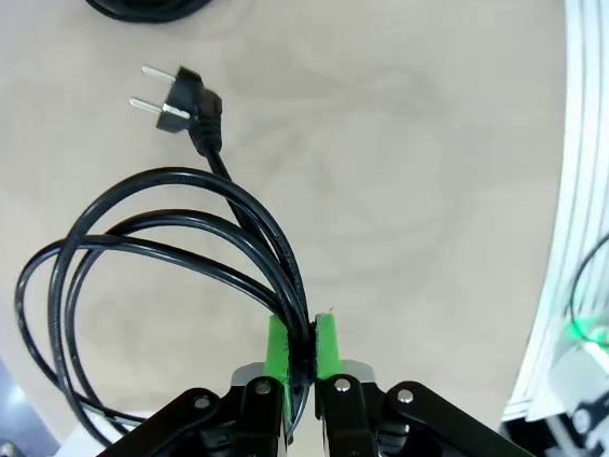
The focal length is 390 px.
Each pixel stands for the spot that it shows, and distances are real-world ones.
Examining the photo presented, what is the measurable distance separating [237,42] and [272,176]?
0.310 feet

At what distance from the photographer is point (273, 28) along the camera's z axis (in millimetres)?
228

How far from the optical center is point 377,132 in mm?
255

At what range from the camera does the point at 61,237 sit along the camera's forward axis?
291 millimetres

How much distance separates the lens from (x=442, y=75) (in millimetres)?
237

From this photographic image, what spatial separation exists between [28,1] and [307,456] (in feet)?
1.73

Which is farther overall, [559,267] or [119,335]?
[559,267]

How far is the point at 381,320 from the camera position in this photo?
318mm

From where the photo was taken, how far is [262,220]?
134 mm

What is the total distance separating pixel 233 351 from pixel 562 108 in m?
0.34

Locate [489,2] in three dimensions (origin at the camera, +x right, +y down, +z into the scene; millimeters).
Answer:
(125, -154, 213)

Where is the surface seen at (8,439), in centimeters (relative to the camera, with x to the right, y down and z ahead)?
(-218.0, 152.3, 195.3)

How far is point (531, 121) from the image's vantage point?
24.6 cm

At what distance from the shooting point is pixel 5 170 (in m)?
0.27

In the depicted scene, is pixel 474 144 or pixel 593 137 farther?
pixel 593 137

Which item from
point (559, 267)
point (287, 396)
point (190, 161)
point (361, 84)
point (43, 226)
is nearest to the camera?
point (287, 396)

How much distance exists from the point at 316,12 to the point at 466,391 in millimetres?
370

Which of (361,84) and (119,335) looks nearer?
(361,84)

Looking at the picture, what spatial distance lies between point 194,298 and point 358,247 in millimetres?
140

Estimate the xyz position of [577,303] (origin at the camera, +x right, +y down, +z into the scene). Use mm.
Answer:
(418, 111, 489)

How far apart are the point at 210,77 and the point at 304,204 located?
11.0 cm

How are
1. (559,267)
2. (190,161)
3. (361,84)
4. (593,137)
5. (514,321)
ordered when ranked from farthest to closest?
(559,267) > (593,137) > (514,321) > (190,161) > (361,84)

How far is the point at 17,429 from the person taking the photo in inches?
74.39
